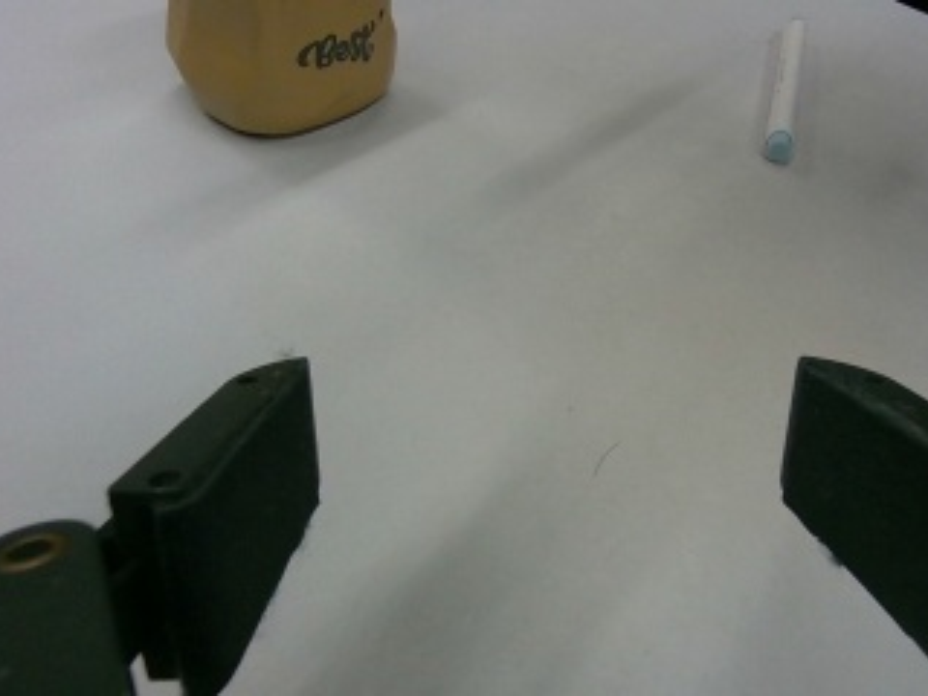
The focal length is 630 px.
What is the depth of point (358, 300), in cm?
19.5
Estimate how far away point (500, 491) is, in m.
0.163
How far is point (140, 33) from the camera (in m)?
0.272
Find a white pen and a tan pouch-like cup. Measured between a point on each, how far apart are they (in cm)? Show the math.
White pen: at (781, 137), depth ~ 27.8 cm
Tan pouch-like cup: at (285, 62), depth ~ 21.4 cm
Difference across the image ~ 19.8 cm
Depth difference = 27.8 - 21.4 = 6.4 cm
Total distance = sqrt(difference across the image**2 + depth difference**2) = sqrt(19.8**2 + 6.4**2) = 20.8 cm
